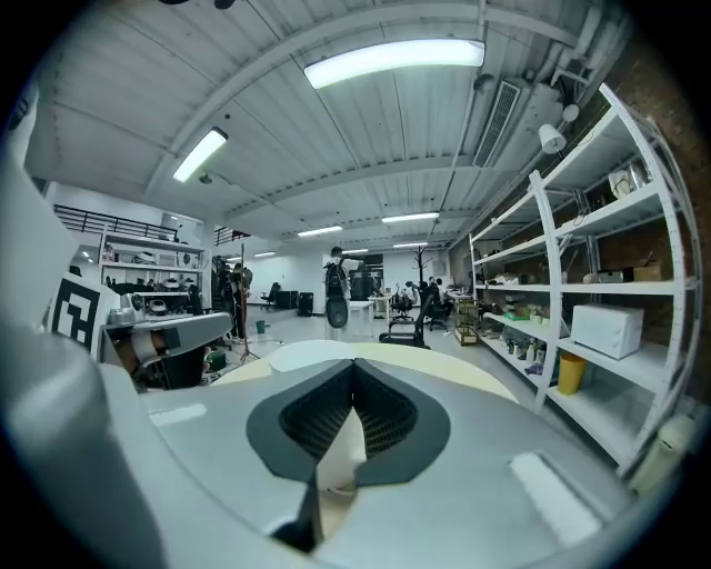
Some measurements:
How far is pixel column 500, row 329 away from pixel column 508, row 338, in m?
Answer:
0.46
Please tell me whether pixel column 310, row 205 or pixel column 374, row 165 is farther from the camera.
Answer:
pixel column 310, row 205
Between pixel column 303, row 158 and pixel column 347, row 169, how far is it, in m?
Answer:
0.67
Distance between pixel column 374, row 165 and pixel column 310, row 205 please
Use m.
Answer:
1.72
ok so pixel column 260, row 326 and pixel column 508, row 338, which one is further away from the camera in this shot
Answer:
pixel column 260, row 326
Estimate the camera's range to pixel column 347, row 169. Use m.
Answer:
2.31
